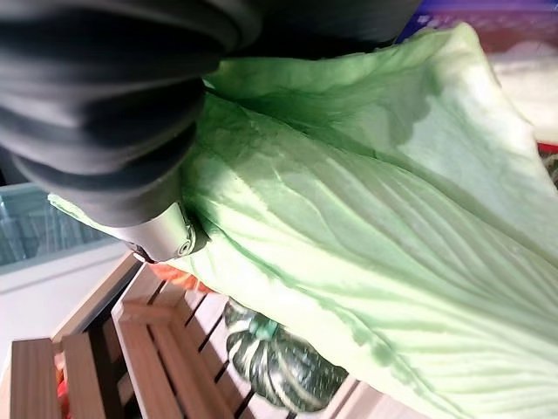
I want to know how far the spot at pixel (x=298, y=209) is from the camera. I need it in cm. 9.9
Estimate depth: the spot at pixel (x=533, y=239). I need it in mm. 125
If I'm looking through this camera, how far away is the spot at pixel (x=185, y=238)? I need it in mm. 104
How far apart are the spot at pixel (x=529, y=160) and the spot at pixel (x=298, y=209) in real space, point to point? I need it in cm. 11.3
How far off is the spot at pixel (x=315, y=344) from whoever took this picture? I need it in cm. 11.2
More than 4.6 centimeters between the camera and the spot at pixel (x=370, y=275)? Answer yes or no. yes
